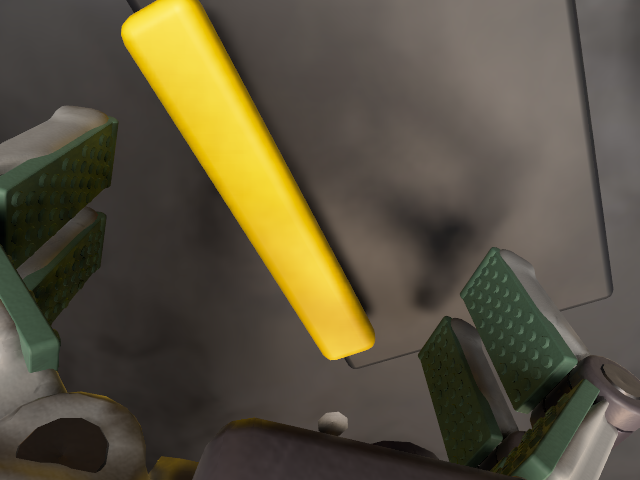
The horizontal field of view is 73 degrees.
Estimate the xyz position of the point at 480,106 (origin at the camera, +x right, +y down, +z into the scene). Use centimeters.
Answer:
(4.7, -3.9, 12.7)

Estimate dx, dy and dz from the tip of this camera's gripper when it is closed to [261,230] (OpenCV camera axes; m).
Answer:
(-0.010, -0.008, -0.002)

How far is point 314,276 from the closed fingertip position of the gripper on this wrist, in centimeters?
1.2

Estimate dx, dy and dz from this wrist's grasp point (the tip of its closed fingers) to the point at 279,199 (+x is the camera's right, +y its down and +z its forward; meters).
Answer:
(-0.004, -0.017, -0.008)

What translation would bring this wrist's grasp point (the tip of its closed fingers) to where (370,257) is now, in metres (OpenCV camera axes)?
(0.027, 0.001, 0.022)

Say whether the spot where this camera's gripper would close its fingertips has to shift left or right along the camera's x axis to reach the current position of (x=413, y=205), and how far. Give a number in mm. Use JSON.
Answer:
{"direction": "right", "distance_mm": 40}

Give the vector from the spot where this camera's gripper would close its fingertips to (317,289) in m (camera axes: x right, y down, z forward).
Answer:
(0.008, 0.012, 0.010)

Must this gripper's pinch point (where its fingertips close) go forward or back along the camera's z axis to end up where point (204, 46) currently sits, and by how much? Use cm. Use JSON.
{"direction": "back", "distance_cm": 2.9}

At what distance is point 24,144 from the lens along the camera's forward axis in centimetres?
8.7

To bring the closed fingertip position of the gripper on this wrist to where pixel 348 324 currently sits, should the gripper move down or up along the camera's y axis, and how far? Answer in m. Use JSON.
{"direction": "down", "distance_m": 0.025}

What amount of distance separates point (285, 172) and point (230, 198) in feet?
0.059

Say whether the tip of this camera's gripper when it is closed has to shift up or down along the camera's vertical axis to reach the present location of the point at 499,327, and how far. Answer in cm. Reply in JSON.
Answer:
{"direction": "down", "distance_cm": 1.9}

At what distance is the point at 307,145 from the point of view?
135 millimetres

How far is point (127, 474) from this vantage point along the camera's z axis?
4.4 cm

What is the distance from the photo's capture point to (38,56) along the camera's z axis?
17.6cm

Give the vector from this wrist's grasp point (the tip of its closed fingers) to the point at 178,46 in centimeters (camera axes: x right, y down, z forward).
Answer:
(-2.6, -5.2, -3.0)

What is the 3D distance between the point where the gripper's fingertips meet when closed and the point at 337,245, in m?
0.024

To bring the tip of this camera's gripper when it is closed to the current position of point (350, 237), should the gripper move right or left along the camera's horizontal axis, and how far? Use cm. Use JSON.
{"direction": "right", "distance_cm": 1.9}

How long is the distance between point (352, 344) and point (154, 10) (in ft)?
0.394
